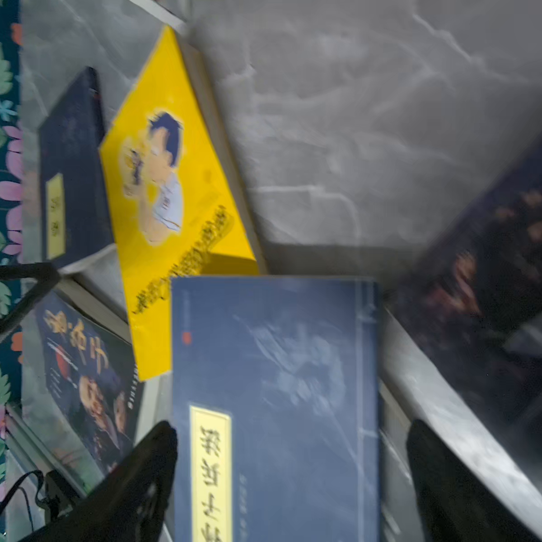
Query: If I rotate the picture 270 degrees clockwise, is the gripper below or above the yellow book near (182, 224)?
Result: above
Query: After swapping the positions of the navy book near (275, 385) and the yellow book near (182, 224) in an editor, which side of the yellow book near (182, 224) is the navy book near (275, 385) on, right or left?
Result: left
